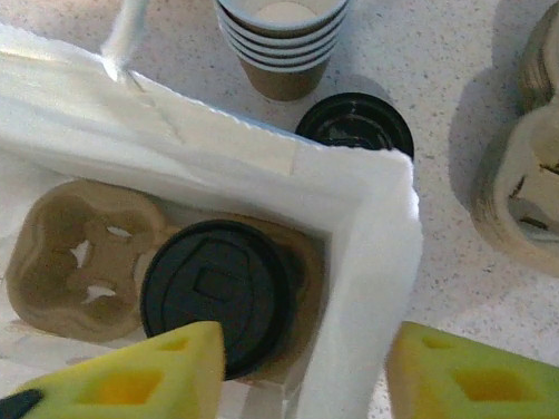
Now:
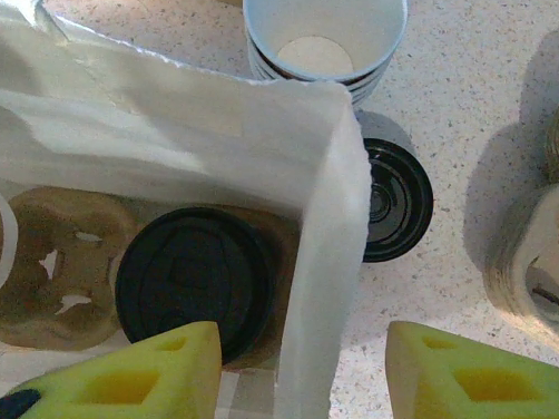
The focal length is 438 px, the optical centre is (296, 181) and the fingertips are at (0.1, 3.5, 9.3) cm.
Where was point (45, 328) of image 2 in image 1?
[70, 316]
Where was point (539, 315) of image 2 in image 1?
[524, 236]
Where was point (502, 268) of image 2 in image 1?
[485, 199]
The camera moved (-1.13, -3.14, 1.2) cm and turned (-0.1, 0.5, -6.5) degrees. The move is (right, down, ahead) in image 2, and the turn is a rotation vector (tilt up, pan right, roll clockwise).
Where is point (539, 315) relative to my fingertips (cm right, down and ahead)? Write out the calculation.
Same point in image 1: (524, 236)
Lens distortion: small
Corrected for the turn = (524, 236) rotated by (0.1, -0.5, 6.5) degrees = (512, 260)
Shift in y = 260 - 315 = -55 px
Pixels from centre = 260 - 181 = 79 px
Depth = (focal length · move down - pixels from centre · move ahead) / shift = (438 · (-3.14) - 79 · 1.2) / (-55) = (-1375.32 - 94.8) / (-55) = -1470.12 / (-55) = 26.7 cm
Right of the camera ≈ 15.0 cm
Down from the camera ≈ 8.3 cm
Offset = (right, down, depth) - fingertips = (15.0, 8.3, 26.7) - (0.1, 3.5, 9.3) = (14.9, 4.8, 17.4) cm
Between the fingers? no
